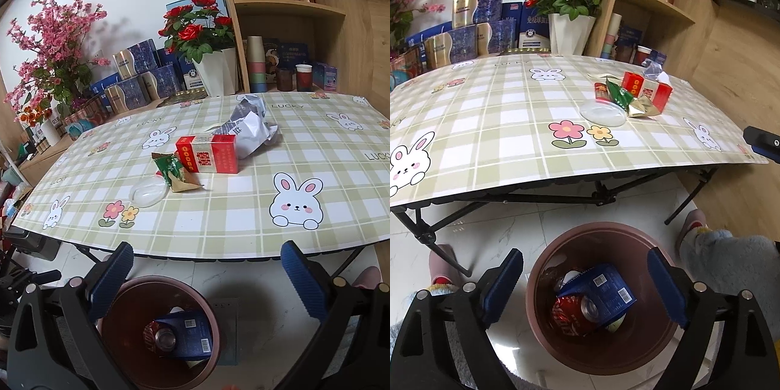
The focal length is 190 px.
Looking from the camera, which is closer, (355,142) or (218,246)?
(218,246)

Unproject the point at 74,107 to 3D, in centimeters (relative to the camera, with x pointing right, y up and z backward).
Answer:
(-78.7, 55.1, -89.9)

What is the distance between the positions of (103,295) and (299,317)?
651 millimetres

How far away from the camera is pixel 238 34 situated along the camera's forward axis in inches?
16.18

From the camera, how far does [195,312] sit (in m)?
0.40

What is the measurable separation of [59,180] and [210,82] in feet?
2.00

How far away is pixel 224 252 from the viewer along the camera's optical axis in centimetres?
19.3

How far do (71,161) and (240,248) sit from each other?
0.60 meters

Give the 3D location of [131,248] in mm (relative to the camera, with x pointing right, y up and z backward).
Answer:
(-40, -33, -105)

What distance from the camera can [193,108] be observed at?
0.53m

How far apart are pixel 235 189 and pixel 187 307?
0.37 metres

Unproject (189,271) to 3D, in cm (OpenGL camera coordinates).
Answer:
(-2.5, -30.1, -68.9)

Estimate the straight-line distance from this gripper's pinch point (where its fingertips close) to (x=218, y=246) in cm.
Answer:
7.6

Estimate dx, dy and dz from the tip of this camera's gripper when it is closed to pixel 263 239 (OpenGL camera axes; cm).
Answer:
(6.5, -1.5, -6.1)

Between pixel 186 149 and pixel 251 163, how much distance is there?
0.10 meters

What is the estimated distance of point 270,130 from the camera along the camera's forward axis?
0.956 feet

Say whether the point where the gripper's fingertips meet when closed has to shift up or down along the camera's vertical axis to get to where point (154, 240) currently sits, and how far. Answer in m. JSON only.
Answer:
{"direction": "down", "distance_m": 0.024}

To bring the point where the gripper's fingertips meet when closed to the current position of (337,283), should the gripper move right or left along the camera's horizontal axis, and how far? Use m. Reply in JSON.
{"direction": "right", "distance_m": 0.051}

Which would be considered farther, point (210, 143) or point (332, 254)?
point (332, 254)

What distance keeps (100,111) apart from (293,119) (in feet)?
3.02

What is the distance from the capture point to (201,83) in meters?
0.80

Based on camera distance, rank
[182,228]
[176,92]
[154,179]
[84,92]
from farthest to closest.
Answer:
[84,92]
[176,92]
[154,179]
[182,228]

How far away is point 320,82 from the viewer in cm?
54.0

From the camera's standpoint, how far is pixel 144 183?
313 millimetres

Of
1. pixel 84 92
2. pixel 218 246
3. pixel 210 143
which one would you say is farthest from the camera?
pixel 84 92

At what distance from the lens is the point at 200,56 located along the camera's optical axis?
0.45 metres

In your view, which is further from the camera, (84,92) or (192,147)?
(84,92)
